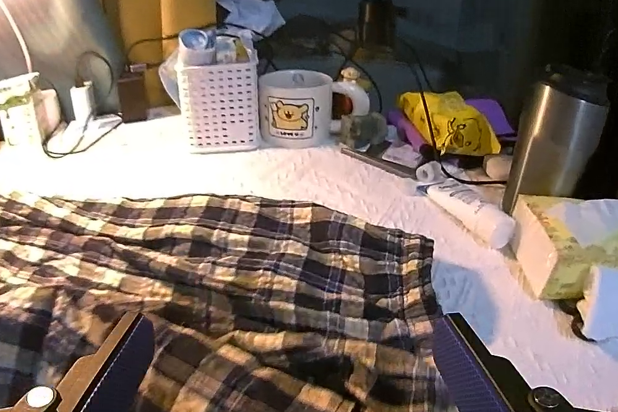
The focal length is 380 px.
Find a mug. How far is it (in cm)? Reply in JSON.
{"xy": [295, 98], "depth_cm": 45.0}
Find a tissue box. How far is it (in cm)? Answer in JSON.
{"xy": [552, 260], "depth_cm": 24.3}
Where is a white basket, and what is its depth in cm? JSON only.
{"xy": [219, 96], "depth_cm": 43.4}
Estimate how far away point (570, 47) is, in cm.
63.8
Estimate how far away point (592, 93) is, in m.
0.244
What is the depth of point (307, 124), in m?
0.469
